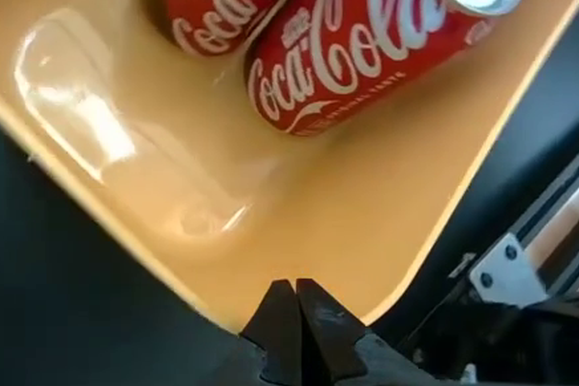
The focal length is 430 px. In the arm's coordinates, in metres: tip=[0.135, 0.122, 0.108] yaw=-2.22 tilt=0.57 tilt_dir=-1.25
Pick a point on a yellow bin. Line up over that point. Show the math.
Yellow bin: pixel (242, 206)
Where the gripper would land: (189, 285)
Gap right in the image ~ 0.028 m
Gap up in the image ~ 0.040 m
Image right, in the arm's axes = (cos(yaw), sin(yaw)) = (cos(-2.22), sin(-2.22)) = (-0.605, -0.797)
Image up, in the arm's axes = (-sin(yaw), cos(yaw)) = (0.797, -0.605)
Move = gap right * image right + gap up * image up = 0.028 * (-0.605, -0.797) + 0.040 * (0.797, -0.605) = (0.015, -0.047) m
Target = tip + move = (0.135, 0.122) + (0.015, -0.047) = (0.150, 0.075) m
Length of the move = sqrt(0.015**2 + (-0.047)**2) = 0.049 m
Lined up before the move (within 0.02 m)? 0.049 >= 0.02, so no
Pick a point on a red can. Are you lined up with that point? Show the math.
Red can: pixel (215, 13)
Where the gripper would land: (189, 285)
Gap right in the image ~ 0.001 m
Gap up in the image ~ 0.118 m
Image right, in the arm's axes = (cos(yaw), sin(yaw)) = (cos(-2.22), sin(-2.22)) = (-0.605, -0.797)
Image up, in the arm's axes = (-sin(yaw), cos(yaw)) = (0.797, -0.605)
Move = gap right * image right + gap up * image up = 0.001 * (-0.605, -0.797) + 0.118 * (0.797, -0.605) = (0.093, -0.072) m
Target = tip + move = (0.135, 0.122) + (0.093, -0.072) = (0.228, 0.050) m
Length of the move = sqrt(0.093**2 + (-0.072)**2) = 0.118 m
Lined up (within 0.02 m)? 0.118 >= 0.02, so no
